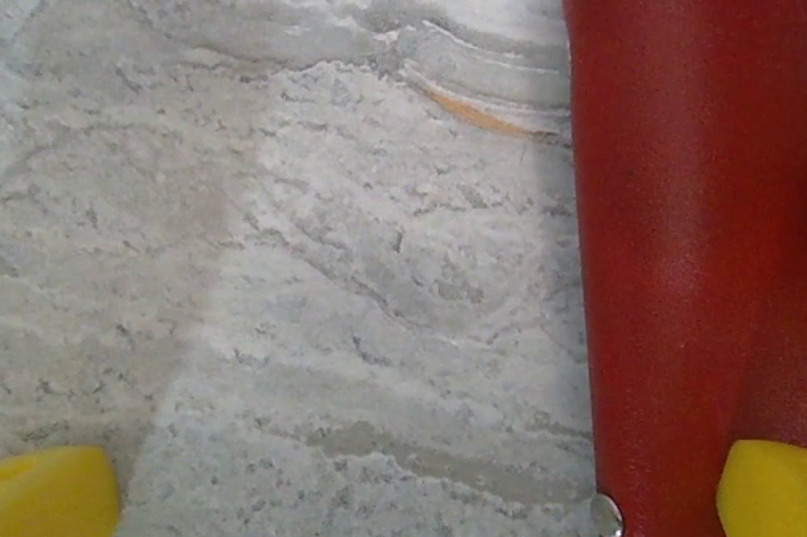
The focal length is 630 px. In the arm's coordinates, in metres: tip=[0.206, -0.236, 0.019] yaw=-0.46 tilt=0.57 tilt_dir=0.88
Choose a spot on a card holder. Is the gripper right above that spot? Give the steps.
Card holder: at (718, 211)
Where the gripper would land: (407, 467)
Error right in the image ≈ 0.042 m
Error up in the image ≈ 0.039 m
Image right, in the arm's axes = (cos(yaw), sin(yaw)) = (cos(-0.46), sin(-0.46)) = (0.896, -0.444)
Image up, in the arm's axes = (-sin(yaw), cos(yaw)) = (0.444, 0.896)
Move = error right * image right + error up * image up = 0.042 * (0.896, -0.444) + 0.039 * (0.444, 0.896) = (0.055, 0.016) m
Target = tip + move = (0.206, -0.236) + (0.055, 0.016) = (0.261, -0.220) m
Length of the move = sqrt(0.055^2 + 0.016^2) = 0.057 m
Lined up (within 0.02 m)? 0.057 >= 0.02, so no
